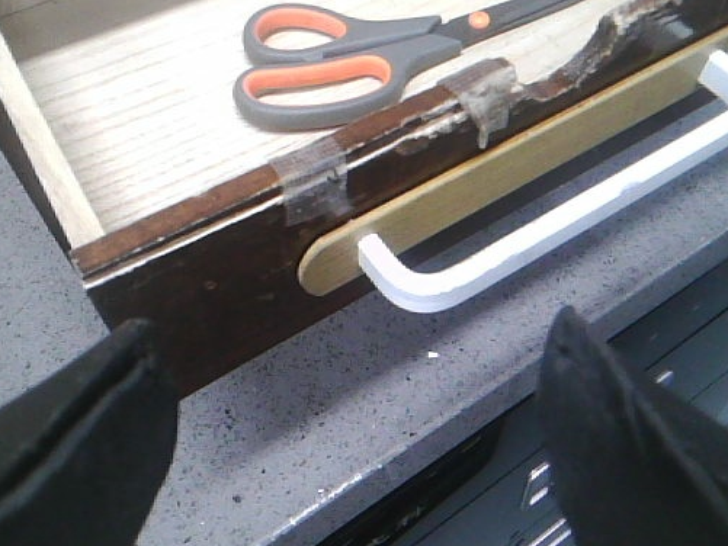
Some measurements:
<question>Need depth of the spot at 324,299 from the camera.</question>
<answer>approx. 0.238m</answer>
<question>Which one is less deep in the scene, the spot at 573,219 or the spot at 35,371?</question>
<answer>the spot at 573,219</answer>
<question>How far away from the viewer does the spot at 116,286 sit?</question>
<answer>approx. 0.178m</answer>
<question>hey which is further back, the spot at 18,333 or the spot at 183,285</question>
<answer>the spot at 18,333</answer>
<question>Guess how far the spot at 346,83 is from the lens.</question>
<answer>approx. 0.307m</answer>
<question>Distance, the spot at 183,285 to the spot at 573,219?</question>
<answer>approx. 0.118m</answer>
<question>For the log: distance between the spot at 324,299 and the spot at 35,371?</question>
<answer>approx. 0.208m</answer>
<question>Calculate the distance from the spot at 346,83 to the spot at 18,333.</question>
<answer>approx. 0.225m</answer>
